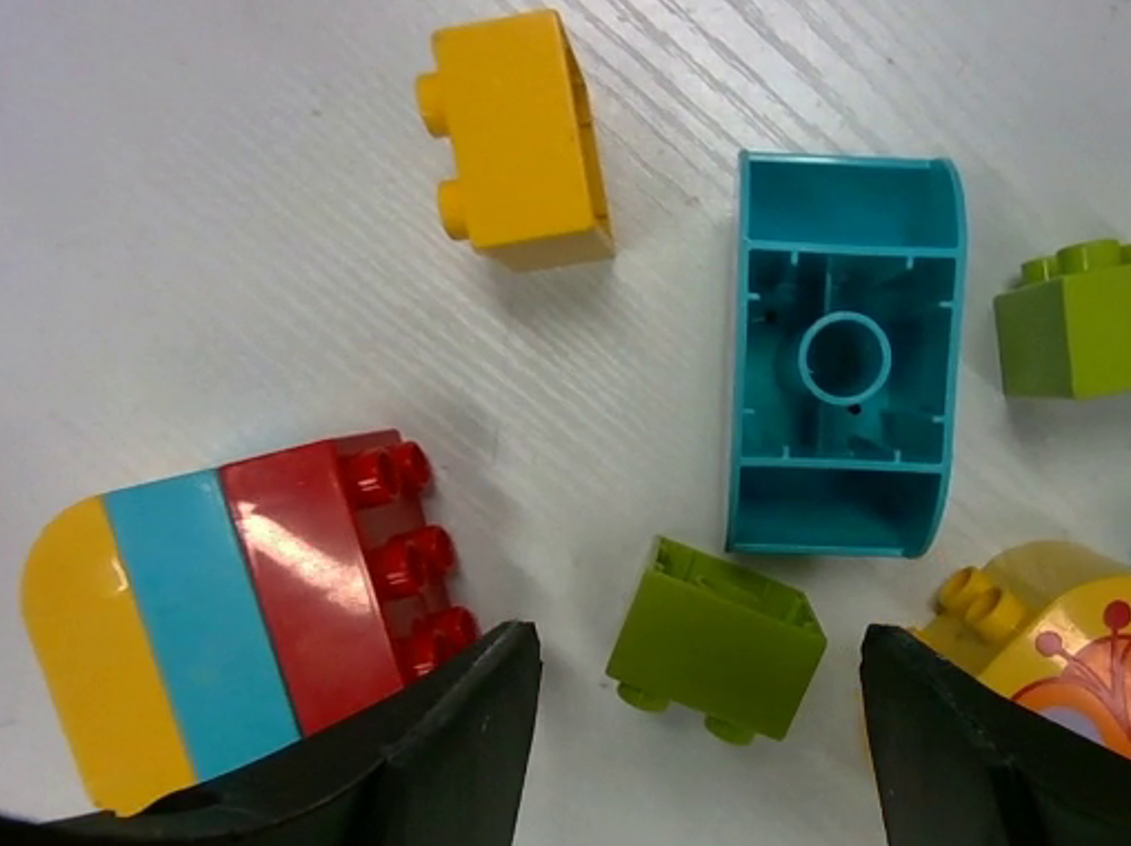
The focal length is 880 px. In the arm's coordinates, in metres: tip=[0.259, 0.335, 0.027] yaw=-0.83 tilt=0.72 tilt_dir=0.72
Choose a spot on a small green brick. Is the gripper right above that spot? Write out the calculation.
Small green brick: pixel (721, 640)
Going straight down, the gripper lands at: (696, 642)
Error right in the picture ≈ 0.004 m
Error up in the picture ≈ 0.003 m
Picture right, in the arm's axes = (cos(yaw), sin(yaw)) = (cos(-0.83), sin(-0.83)) = (0.675, -0.738)
Picture up, in the arm's axes = (-sin(yaw), cos(yaw)) = (0.738, 0.675)
Move = error right * picture right + error up * picture up = 0.004 * (0.675, -0.738) + 0.003 * (0.738, 0.675) = (0.005, -0.001) m
Target = tip + move = (0.259, 0.335) + (0.005, -0.001) = (0.264, 0.334) m
Length of the move = sqrt(0.005^2 + (-0.001)^2) = 0.005 m
Lined up (within 0.02 m)? 0.005 < 0.02, so yes
